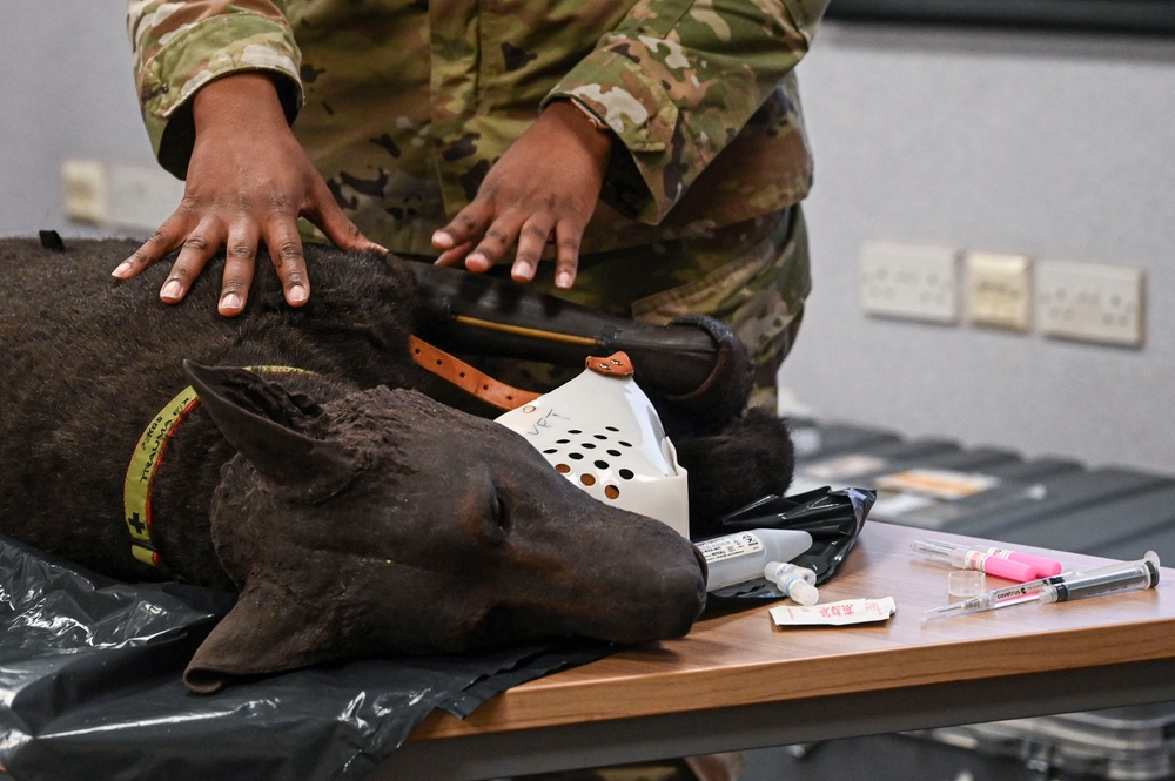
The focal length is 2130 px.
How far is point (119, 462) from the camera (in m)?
1.13
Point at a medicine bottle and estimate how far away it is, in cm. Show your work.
Pixel: (750, 553)
Edges: (707, 566), (811, 536)
Size in the image = sqrt((811 - 707)^2 + (566 - 536)^2) = 108 px
Real size: about 5.8 cm
Distance = focal length * real size / size in the image = 2130 * 5.8 / 108 = 114.4 cm
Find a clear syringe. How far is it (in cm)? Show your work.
Pixel: (1061, 586)
Edges: (922, 614), (1157, 567)
Size in the image = sqrt((1157 - 922)^2 + (614 - 567)^2) = 240 px
Real size: about 12.7 cm
Distance = focal length * real size / size in the image = 2130 * 12.7 / 240 = 112.7 cm
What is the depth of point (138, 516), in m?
1.11
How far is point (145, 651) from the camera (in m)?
1.07
